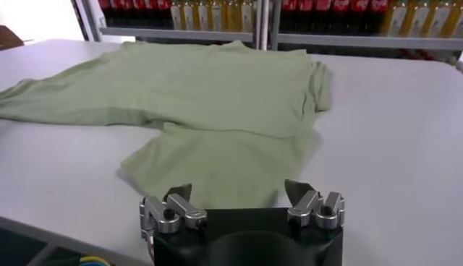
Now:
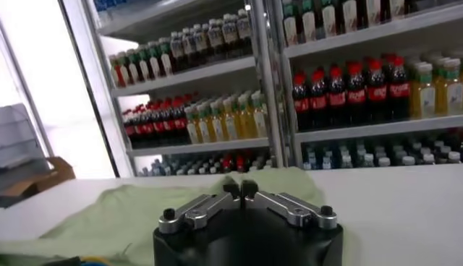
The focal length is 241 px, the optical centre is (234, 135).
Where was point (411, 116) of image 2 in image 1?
[380, 33]
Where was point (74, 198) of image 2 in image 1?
[69, 53]
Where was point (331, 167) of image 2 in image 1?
hidden
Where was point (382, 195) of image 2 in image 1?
[343, 71]
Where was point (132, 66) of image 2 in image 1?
out of view
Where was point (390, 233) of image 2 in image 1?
[343, 88]
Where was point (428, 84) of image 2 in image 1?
[403, 4]
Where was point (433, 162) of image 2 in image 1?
hidden
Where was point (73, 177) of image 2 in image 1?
hidden
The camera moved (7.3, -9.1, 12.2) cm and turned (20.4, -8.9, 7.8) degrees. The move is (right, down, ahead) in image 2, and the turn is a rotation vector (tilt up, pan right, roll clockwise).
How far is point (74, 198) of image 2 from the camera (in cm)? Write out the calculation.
Match in image 1: (69, 53)
Lens distortion: small
Without the rotation = (69, 53) rotated by (-20.4, 8.9, -7.8) degrees = (121, 162)
Disparity in x = 121 − 74 = 47 px
Pixels from centre = 121 − 234 = -113 px
Depth = (focal length × move right − pixels from centre × move ahead) / disparity = (241 × 7.3 − (-113) × 12.2) / 47 = (1759.3 − (-1378.6)) / 47 = 3137.9 / 47 = 66.8 cm
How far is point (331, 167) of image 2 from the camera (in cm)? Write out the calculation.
Match in image 1: hidden, so can't triangulate
Estimated depth ≈ 103.3 cm
